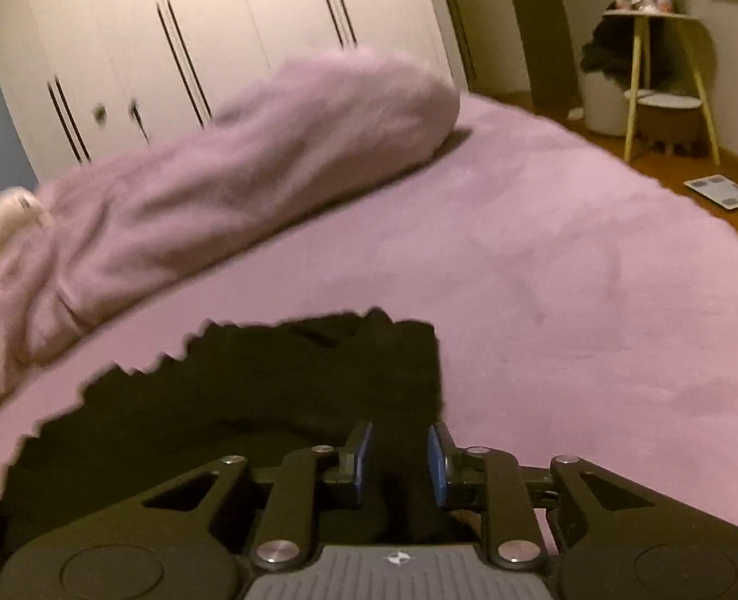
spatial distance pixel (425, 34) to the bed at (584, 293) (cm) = 199.2
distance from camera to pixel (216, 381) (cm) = 26.9
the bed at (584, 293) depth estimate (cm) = 23.0
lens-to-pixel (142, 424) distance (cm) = 23.8
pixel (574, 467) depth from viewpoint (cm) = 7.7
